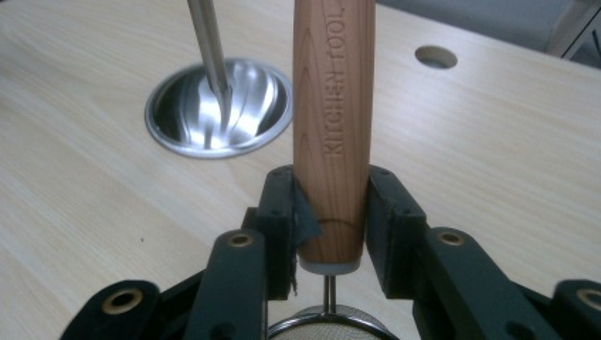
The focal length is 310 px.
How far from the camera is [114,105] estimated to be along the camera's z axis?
1.007 ft

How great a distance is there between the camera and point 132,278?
0.676ft

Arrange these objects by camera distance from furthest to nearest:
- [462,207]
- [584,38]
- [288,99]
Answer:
[584,38]
[288,99]
[462,207]

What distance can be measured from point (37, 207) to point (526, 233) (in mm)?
376

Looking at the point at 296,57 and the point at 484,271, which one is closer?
the point at 484,271

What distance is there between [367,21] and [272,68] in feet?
0.860

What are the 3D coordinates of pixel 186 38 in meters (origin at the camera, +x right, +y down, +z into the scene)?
(-0.140, -0.161, 0.377)

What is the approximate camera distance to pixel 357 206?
0.095 meters

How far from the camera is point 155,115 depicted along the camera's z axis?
0.962 ft

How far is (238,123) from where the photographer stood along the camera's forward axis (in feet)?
0.938

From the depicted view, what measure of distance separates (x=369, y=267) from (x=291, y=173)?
0.137 m

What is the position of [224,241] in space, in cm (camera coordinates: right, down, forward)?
(-1.7, 1.6, 6.9)

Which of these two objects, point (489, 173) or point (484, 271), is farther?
point (489, 173)

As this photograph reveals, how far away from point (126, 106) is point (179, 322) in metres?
0.301

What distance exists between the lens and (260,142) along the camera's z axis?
27.5 cm

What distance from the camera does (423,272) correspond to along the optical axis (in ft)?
0.239

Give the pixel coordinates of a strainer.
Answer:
(333, 128)

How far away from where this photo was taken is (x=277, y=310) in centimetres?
19.5
